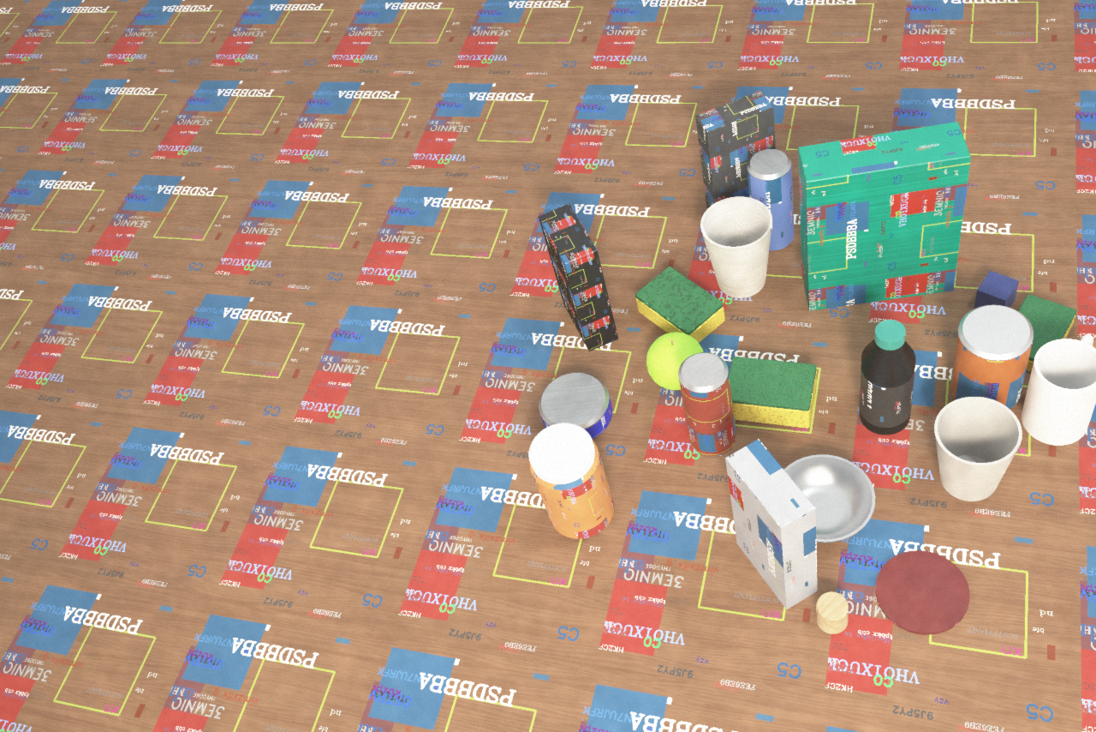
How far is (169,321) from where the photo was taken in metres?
1.59

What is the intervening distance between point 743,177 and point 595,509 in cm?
49.8

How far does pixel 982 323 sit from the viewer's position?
1.18 metres

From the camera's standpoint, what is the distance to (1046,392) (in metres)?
1.15

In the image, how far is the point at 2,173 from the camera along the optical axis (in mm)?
1882

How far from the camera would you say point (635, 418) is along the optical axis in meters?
1.33

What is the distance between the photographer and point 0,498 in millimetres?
1453

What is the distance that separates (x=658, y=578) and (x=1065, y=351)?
0.49 meters

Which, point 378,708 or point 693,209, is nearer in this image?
point 378,708

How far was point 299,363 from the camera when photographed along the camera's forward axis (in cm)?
149.1

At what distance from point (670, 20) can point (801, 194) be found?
0.61 meters

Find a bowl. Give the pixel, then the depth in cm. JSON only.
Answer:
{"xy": [835, 495], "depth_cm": 121.5}

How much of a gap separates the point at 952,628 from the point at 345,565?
65.8 centimetres

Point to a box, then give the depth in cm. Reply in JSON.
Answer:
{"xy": [773, 523], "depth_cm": 103.1}

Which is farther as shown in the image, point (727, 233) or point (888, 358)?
point (727, 233)

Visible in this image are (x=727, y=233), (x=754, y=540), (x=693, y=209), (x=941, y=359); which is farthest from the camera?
(x=693, y=209)

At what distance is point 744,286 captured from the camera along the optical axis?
138.7cm

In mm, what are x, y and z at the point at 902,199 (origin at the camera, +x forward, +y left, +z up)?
(1228, -388, 182)

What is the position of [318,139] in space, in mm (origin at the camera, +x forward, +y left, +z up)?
(1769, 363, 357)
